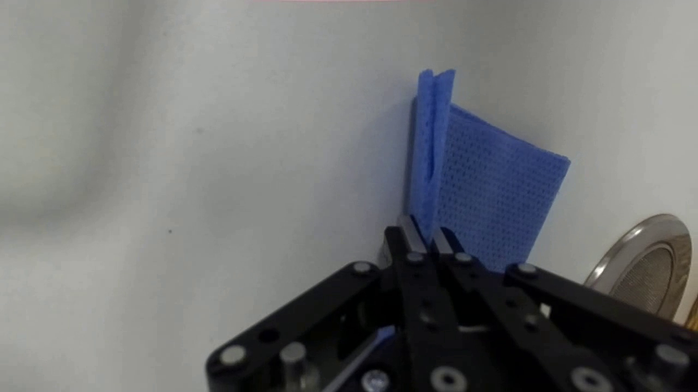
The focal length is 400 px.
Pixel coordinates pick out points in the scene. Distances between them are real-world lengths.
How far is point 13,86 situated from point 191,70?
4.8 cm

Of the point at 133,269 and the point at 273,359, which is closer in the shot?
the point at 273,359

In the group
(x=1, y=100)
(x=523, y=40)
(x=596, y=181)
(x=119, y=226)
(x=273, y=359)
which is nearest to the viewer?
(x=273, y=359)

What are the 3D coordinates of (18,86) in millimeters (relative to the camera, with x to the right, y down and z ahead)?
(-94, -31, 113)

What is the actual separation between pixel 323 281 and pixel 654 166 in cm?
29.8

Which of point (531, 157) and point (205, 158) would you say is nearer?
point (205, 158)

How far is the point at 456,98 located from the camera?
0.190 m

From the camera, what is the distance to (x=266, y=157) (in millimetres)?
154

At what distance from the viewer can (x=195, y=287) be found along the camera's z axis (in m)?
0.156

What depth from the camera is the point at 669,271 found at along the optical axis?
319 mm

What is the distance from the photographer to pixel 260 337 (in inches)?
3.68

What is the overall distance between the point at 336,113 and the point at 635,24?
0.676 feet

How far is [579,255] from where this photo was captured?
280 mm

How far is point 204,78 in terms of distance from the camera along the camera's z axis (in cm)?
13.5

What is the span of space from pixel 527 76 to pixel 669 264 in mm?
225

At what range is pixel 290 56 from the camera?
14.8 centimetres

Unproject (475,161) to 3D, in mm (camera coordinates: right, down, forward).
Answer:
(59, -17, 191)

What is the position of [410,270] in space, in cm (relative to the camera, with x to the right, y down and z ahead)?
(1.8, 2.3, 12.3)

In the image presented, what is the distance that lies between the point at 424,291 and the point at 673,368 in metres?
0.057

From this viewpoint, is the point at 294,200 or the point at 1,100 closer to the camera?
the point at 1,100

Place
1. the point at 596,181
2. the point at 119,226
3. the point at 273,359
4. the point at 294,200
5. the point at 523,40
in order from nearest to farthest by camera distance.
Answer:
the point at 273,359, the point at 119,226, the point at 294,200, the point at 523,40, the point at 596,181

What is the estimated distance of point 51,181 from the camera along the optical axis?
12.3 cm

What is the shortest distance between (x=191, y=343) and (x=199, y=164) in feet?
0.244
